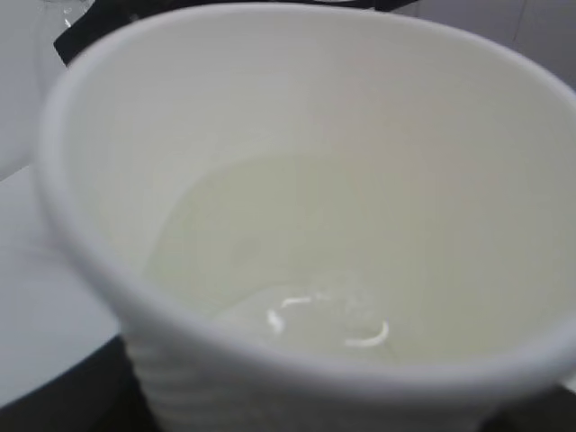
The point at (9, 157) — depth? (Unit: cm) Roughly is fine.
51 centimetres
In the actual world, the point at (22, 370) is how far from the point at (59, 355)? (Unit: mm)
23 millimetres
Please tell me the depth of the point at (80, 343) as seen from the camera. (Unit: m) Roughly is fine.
0.31 metres
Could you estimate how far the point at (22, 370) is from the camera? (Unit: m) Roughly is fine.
0.29 metres
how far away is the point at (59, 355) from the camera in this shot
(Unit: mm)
305 millimetres
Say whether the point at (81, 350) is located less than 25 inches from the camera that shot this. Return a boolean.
true
